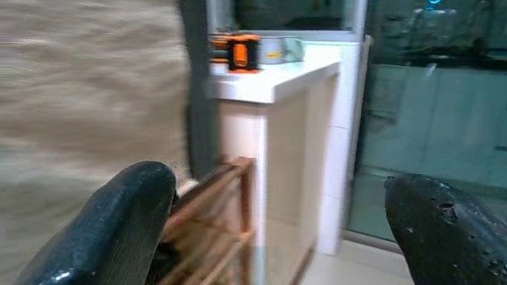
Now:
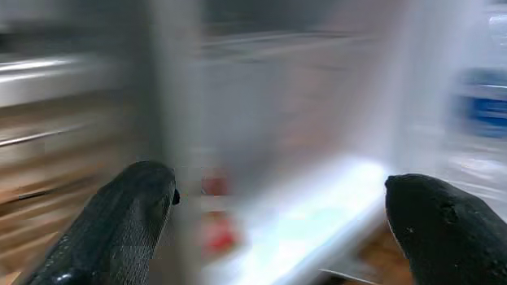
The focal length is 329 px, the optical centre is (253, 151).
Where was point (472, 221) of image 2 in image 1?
on the gripper
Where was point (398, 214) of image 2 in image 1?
on the gripper
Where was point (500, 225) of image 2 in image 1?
on the gripper
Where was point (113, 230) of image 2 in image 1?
on the gripper
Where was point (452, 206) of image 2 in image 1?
on the gripper
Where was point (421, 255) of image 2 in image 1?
on the gripper
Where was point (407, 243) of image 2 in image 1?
on the gripper
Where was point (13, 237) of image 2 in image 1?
out of view
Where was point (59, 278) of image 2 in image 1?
on the gripper
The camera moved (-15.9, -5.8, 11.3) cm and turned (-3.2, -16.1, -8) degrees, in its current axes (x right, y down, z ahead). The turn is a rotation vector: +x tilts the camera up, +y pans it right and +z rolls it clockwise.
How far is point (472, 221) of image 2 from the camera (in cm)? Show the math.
Match in image 1: it moves with the camera, so can't triangulate
Estimated depth ~ 6.8 cm
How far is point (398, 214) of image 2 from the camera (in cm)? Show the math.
Match in image 1: it moves with the camera, so can't triangulate
Estimated depth ~ 9.2 cm
